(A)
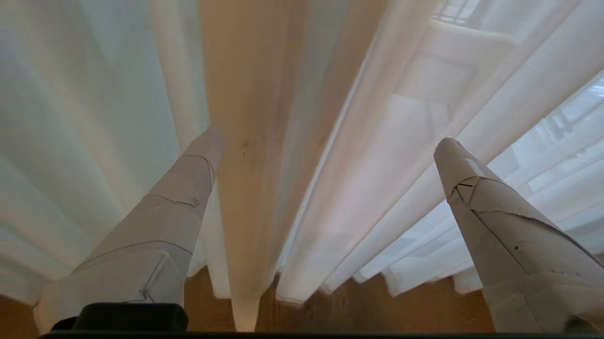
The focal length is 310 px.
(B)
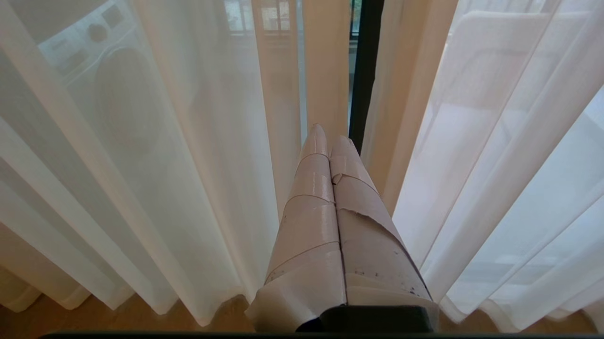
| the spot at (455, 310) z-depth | 1.10 m |
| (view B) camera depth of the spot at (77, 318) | 1.14 m |
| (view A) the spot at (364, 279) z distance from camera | 1.34 m |
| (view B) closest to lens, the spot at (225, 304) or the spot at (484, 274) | the spot at (484, 274) |
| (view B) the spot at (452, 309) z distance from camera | 1.11 m |
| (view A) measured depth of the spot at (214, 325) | 1.20 m |
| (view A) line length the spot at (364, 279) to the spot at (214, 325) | 0.65 m |
